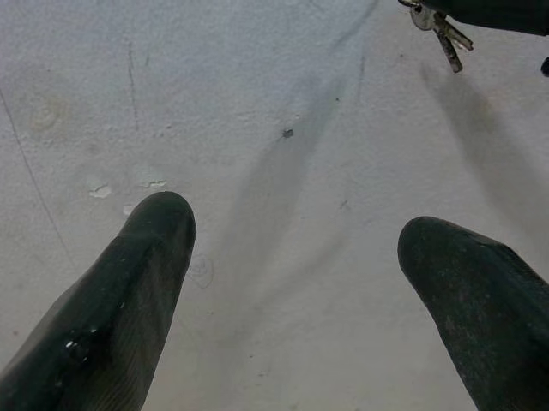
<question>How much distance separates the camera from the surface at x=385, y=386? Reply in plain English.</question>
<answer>That's 17.2 inches.</answer>
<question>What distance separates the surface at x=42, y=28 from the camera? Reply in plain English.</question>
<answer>That's 8.0 inches.</answer>
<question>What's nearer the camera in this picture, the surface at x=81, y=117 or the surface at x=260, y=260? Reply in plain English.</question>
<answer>The surface at x=81, y=117 is nearer the lens.</answer>
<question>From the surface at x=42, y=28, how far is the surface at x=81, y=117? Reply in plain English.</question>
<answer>I'd say 2.1 inches.</answer>
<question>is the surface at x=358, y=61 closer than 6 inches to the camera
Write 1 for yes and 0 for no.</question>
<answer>0</answer>
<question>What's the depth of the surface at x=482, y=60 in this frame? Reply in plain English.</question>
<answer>Depth: 9.1 inches.</answer>
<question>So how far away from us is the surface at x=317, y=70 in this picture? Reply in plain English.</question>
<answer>The surface at x=317, y=70 sits about 9.0 inches away.</answer>
